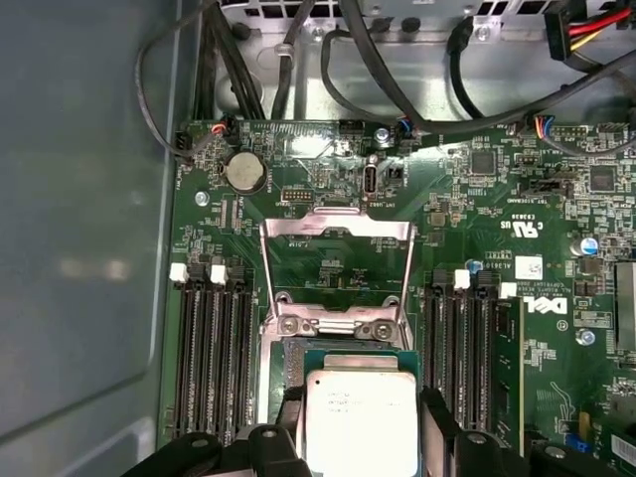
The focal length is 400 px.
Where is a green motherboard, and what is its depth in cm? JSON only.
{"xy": [520, 347], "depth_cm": 16.0}
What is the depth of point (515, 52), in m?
0.22
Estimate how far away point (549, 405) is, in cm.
18.8
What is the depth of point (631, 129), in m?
0.19
